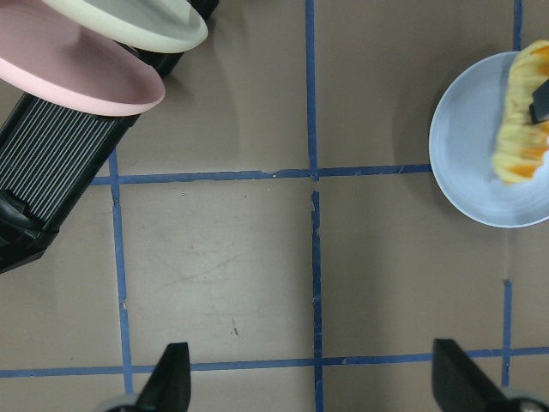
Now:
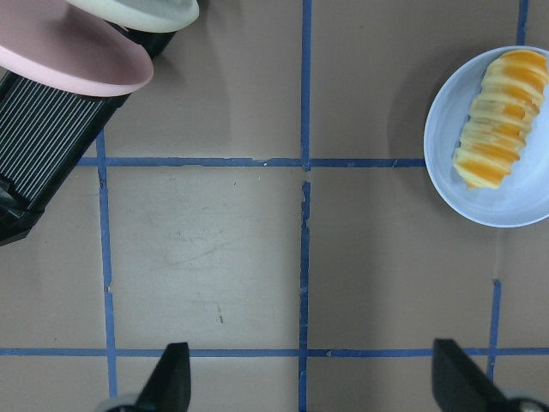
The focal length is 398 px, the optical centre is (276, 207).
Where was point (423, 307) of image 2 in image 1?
[436, 311]
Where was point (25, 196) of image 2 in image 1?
[40, 217]
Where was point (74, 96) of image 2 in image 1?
[87, 116]
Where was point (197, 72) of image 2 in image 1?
[205, 89]
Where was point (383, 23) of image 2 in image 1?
[383, 35]
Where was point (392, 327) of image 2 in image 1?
[406, 332]
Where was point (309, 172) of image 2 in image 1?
[317, 182]
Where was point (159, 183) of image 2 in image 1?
[171, 198]
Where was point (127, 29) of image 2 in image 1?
[136, 50]
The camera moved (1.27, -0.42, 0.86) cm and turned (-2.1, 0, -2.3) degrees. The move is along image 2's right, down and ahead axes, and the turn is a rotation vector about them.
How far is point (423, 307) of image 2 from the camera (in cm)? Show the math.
Same point in image 1: (436, 311)
Lens distortion: small
With the camera's turn undone = (436, 311) rotated by (2.1, 0, 2.3) degrees = (431, 302)
Shift in x = 431 - 423 = 8 px, too small to triangulate
Estimated depth ≈ 49.8 cm
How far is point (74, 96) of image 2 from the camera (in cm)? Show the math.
Same point in image 1: (87, 116)
Lens distortion: small
With the camera's turn undone = (87, 116) rotated by (2.1, 0, 2.3) degrees = (89, 93)
Shift in x = 89 - 74 = 15 px
Pixels from centre = 89 - 276 = -187 px
Depth = (focal length * move right - pixels from centre * move ahead) / shift = (398 * 1.27 - (-187) * 0.86) / 15 = (505.46 - (-160.82)) / 15 = 666.28 / 15 = 44.4 cm
